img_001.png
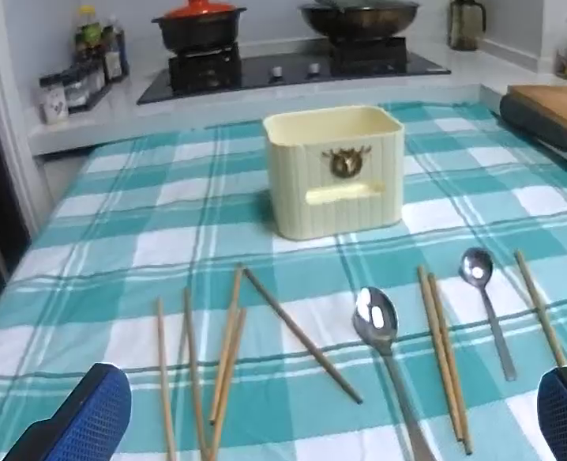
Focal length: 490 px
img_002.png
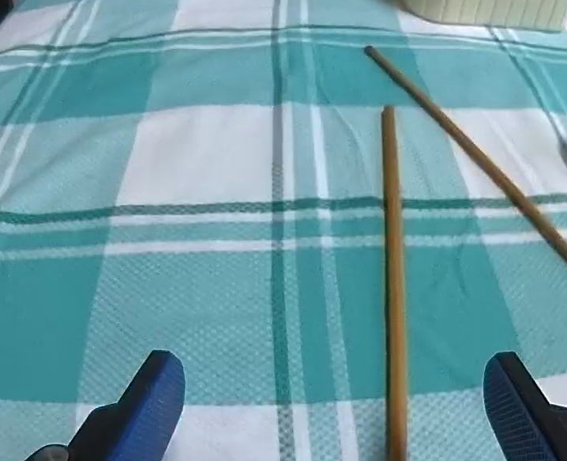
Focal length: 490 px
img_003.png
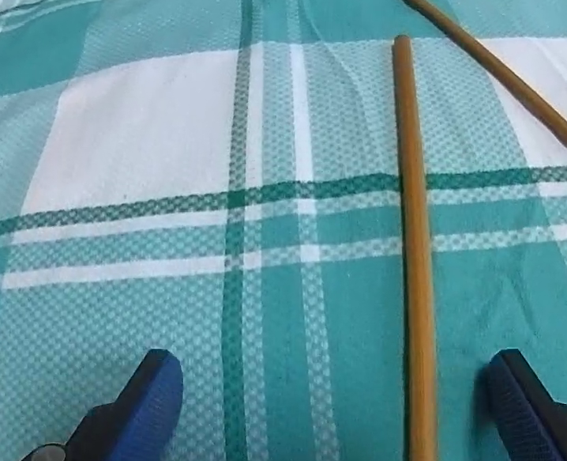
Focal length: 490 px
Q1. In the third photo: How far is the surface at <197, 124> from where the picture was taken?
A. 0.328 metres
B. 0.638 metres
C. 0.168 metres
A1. C.

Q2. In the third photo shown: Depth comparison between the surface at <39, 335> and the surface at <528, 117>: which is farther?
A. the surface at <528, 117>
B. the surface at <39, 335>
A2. A.

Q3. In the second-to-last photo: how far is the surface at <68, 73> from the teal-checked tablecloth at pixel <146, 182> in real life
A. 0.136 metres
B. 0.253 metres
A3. A.

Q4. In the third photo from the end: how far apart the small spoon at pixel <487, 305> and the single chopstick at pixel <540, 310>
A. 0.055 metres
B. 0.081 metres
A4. A.

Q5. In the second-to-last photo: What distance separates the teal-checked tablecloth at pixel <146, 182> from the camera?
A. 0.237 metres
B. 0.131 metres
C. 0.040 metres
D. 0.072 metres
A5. A.

